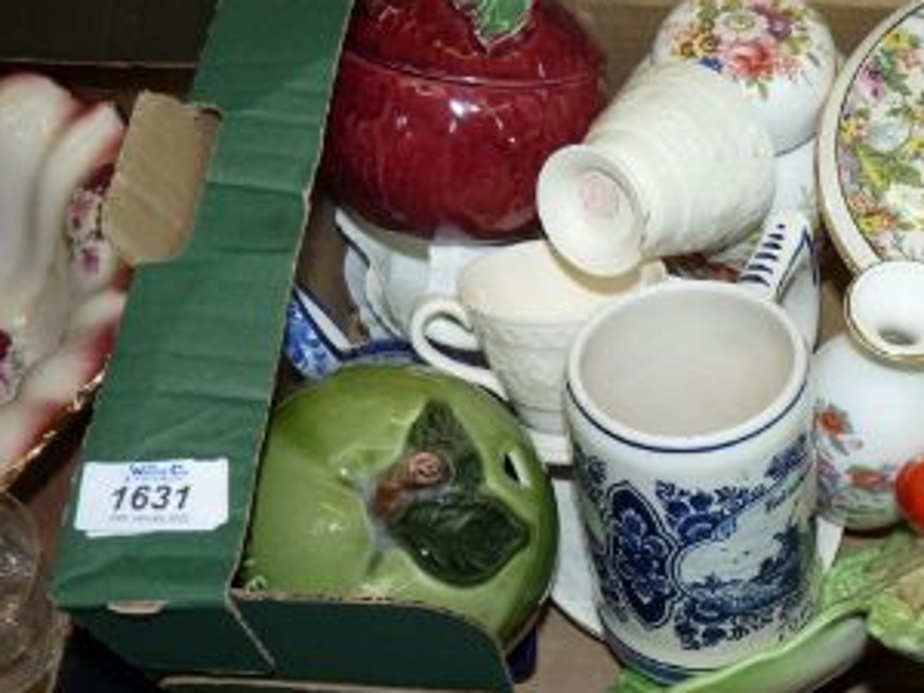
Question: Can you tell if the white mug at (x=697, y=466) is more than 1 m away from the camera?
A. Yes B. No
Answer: B.

